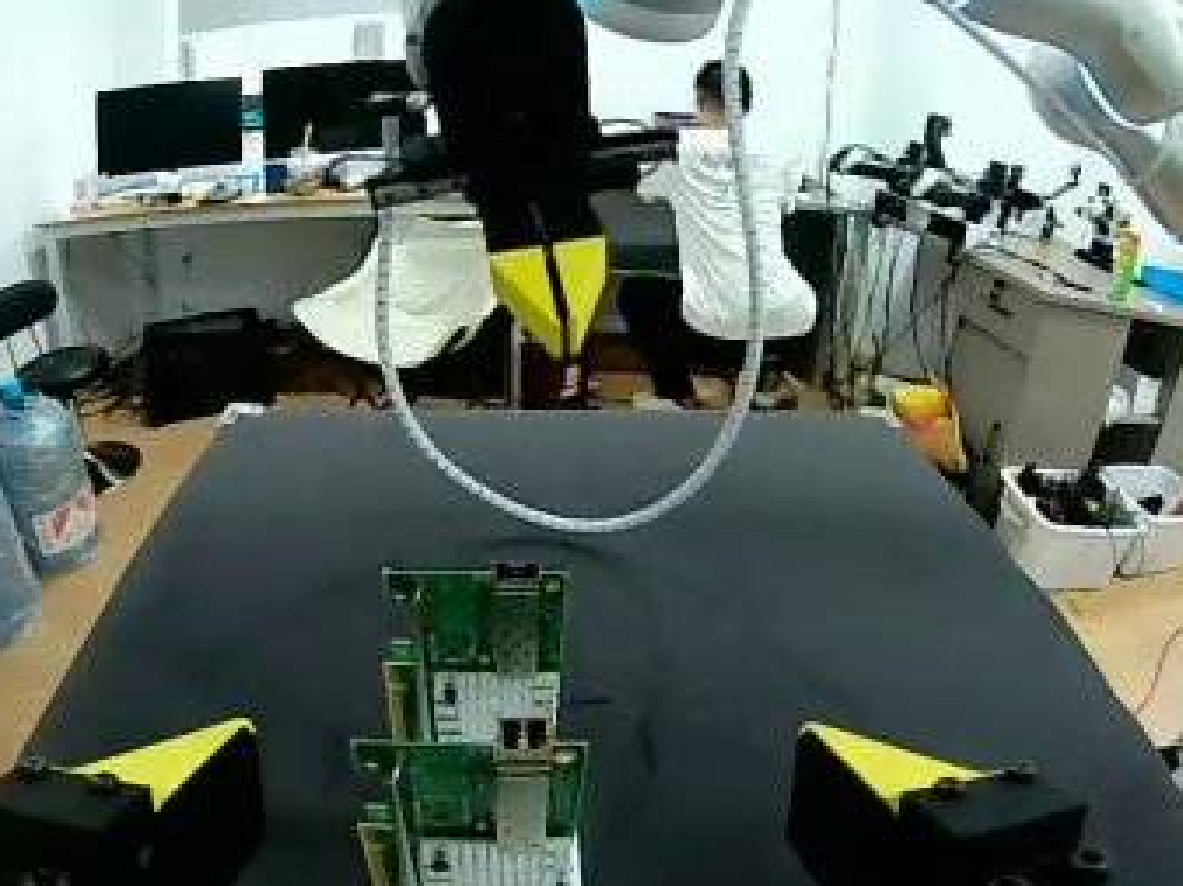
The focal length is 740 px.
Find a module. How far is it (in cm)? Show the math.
Pixel: (477, 667)
Opposite edges: (390, 654), (561, 654)
Span in the image = 561 - 390 = 171 px
True span ≈ 6.4 cm
Distance from the camera = focal length * true span / span in the image = 740 * 6.4 / 171 = 27.7 cm
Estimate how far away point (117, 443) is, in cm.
219.6
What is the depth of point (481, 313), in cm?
200.6
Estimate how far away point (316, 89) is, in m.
2.374
